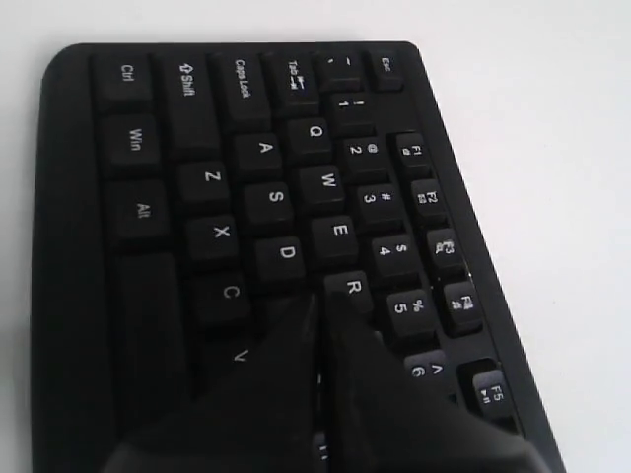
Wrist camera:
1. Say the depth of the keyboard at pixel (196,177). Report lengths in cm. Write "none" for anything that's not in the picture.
~15.4 centimetres
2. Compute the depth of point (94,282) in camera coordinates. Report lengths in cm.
~13.8 centimetres
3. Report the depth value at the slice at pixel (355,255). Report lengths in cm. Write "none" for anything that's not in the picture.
none
